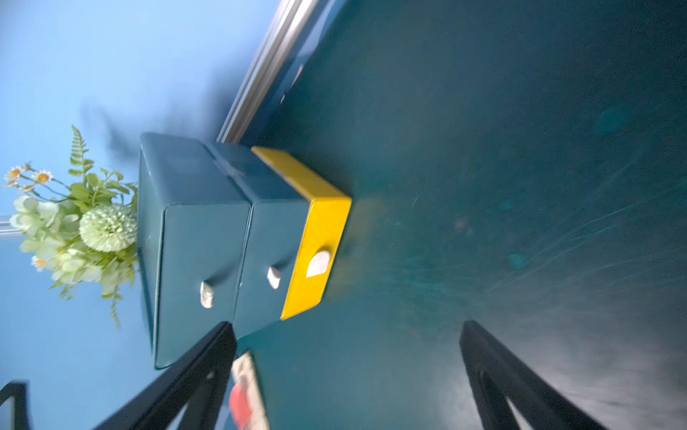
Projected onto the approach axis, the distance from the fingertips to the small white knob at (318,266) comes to 21.6 cm.
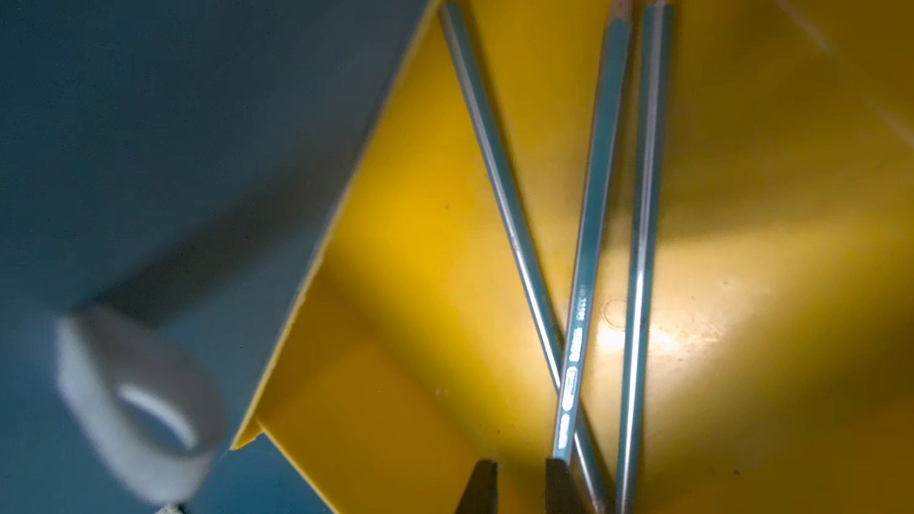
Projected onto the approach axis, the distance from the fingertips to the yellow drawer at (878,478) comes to 0.9 cm.
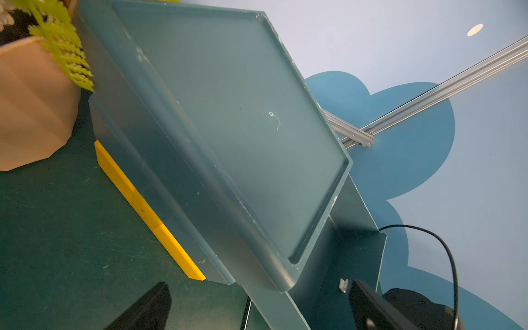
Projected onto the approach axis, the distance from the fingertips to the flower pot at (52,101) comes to 10.5 cm.
